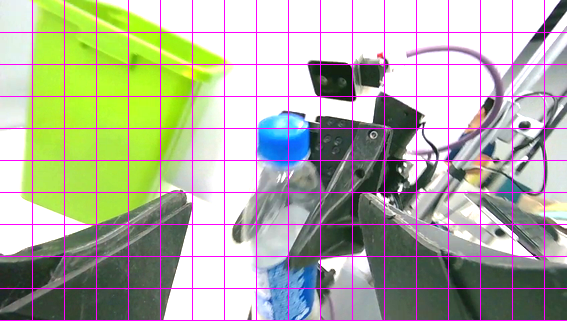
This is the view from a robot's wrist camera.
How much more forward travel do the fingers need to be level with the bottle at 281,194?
1.4 cm.
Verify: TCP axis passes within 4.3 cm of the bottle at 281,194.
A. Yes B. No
A
